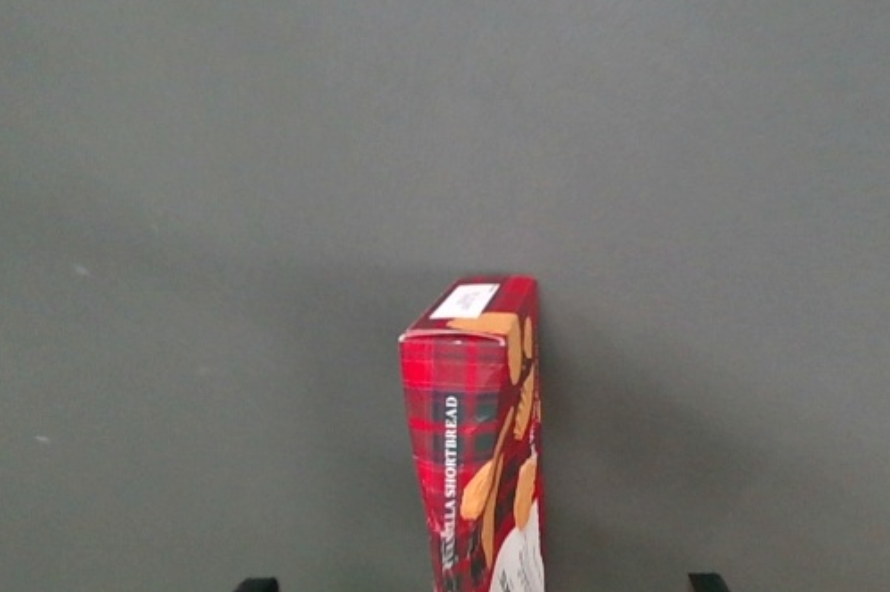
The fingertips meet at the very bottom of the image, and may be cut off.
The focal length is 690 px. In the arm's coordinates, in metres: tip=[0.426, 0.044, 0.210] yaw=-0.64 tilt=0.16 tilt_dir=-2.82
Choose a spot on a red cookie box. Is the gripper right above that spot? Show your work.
Red cookie box: pixel (480, 459)
Spot straight below the gripper: (534, 363)
Error right in the picture ≈ -0.017 m
Error up in the picture ≈ -0.020 m
Picture right, in the arm's axes = (cos(yaw), sin(yaw)) = (cos(-0.64), sin(-0.64)) = (0.802, -0.597)
Picture up, in the arm's axes = (-sin(yaw), cos(yaw)) = (0.597, 0.802)
Move = error right · picture right + error up · picture up = -0.017 · (0.802, -0.597) + (-0.020) · (0.597, 0.802) = (-0.026, -0.006) m
Target = tip + move = (0.426, 0.044) + (-0.026, -0.006) = (0.400, 0.038) m
Distance to move = √((-0.026)² + (-0.006)²) = 0.027 m
Lined up (within 0.02 m)? 0.027 ≥ 0.02, so no
